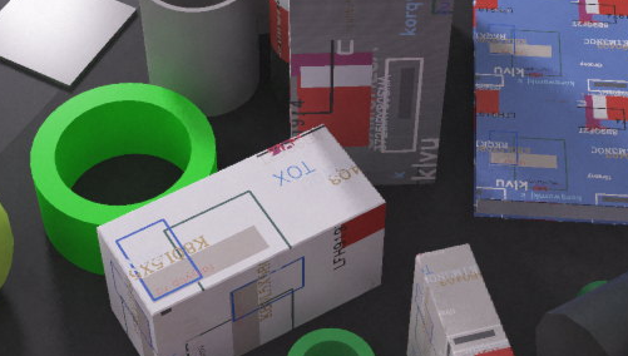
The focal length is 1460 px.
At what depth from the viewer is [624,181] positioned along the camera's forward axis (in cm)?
83.5

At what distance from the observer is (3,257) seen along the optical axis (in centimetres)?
76.8

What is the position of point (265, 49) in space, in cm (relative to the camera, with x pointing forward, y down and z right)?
(92.3, -8.1, -3.1)

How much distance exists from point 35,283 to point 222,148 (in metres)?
0.140

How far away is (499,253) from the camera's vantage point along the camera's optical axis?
82.4 centimetres

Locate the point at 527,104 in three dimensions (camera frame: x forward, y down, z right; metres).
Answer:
(0.871, -0.044, 0.127)

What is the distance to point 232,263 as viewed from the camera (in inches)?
28.60

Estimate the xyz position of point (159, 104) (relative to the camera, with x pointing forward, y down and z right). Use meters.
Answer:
(0.830, -0.042, -0.088)

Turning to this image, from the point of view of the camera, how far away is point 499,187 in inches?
32.75

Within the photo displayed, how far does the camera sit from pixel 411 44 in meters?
0.762

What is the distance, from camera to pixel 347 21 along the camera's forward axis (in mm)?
747

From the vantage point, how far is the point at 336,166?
76.6cm

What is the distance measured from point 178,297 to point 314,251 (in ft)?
0.253

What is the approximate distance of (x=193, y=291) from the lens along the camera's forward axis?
71.6 cm
